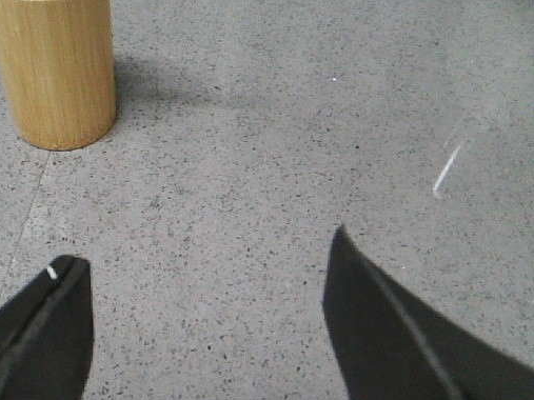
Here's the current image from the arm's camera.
Q1. After exchanging the two side halves of this picture, would the left half contain the bamboo-coloured cylinder at column 47, row 27? Answer in JSON.
A1. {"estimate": "no"}

Q2. If the bamboo-coloured cylinder at column 47, row 27 were pushed to the left in the image, would it end up nearer the photo's centre? Answer in JSON.
A2. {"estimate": "no"}

